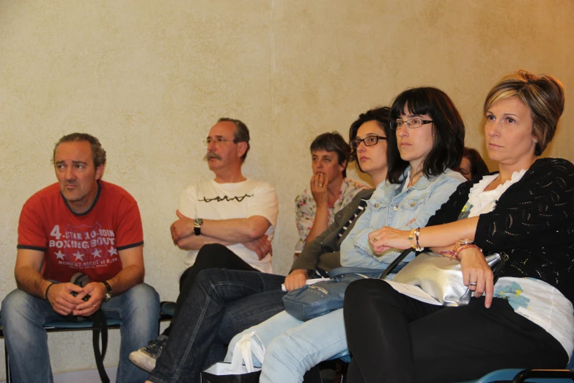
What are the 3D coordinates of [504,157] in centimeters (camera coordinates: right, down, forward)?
(77, -12, 207)

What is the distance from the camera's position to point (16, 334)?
3.04m

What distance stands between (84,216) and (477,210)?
2290mm

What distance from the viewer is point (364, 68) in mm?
4488

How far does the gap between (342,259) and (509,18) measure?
10.9 feet

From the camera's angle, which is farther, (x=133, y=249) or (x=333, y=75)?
(x=333, y=75)

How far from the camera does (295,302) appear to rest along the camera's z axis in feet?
7.20

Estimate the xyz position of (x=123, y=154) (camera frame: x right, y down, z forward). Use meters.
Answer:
(-1.09, -0.25, 3.93)

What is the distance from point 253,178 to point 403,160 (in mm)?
1721

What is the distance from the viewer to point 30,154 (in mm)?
3750

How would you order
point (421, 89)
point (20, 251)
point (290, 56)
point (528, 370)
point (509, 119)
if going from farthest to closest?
point (290, 56) → point (20, 251) → point (421, 89) → point (509, 119) → point (528, 370)

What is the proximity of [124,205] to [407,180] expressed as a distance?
176 cm

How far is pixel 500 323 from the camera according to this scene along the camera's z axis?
5.58ft

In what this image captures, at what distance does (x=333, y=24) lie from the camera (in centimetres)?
439

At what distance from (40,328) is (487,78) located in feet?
12.5

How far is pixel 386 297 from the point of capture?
174 centimetres

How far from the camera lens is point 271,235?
390 centimetres

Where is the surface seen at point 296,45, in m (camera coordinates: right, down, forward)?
(0.07, -1.06, 4.29)

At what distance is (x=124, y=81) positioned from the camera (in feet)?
12.9

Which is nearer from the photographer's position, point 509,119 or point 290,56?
point 509,119

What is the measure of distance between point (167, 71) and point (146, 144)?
1.71 ft

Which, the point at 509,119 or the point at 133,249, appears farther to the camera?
the point at 133,249

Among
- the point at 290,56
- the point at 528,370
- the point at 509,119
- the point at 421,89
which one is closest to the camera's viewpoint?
the point at 528,370
